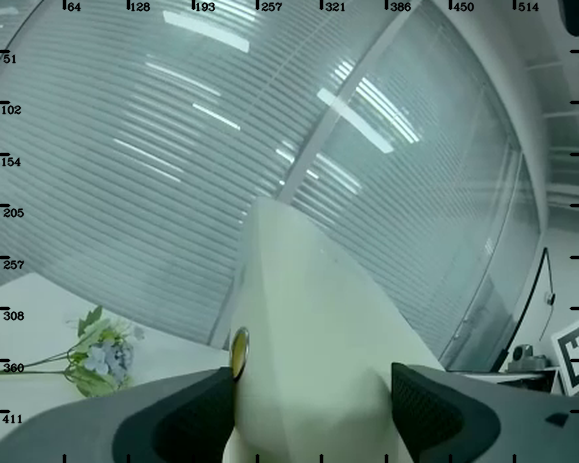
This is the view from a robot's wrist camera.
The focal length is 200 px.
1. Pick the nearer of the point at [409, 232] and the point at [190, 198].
The point at [190, 198]
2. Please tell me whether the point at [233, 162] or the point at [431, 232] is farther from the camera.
The point at [431, 232]
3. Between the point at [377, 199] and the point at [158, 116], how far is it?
23.3 inches
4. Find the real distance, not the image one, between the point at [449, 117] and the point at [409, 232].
19.7 inches
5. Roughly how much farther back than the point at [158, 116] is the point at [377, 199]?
6.6 inches
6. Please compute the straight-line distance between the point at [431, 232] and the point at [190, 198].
29.9 inches
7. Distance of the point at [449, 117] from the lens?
23.7 inches
